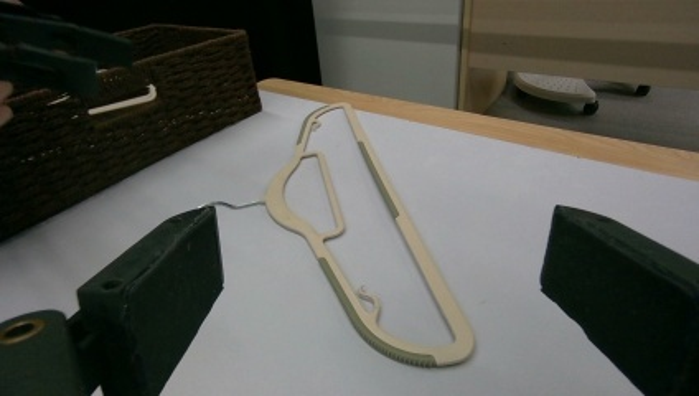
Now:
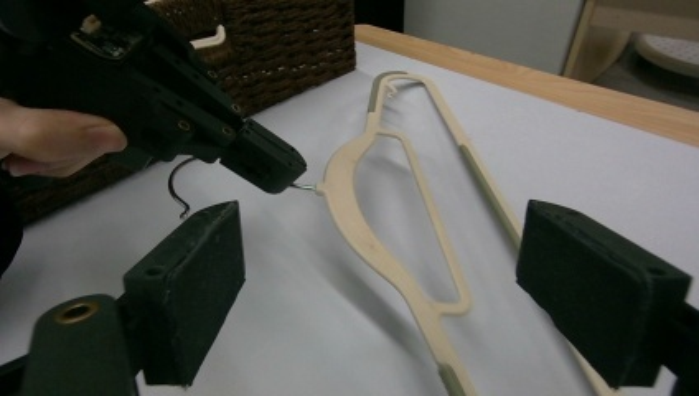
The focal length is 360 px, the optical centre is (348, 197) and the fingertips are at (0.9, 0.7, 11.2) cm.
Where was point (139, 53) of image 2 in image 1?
[88, 111]
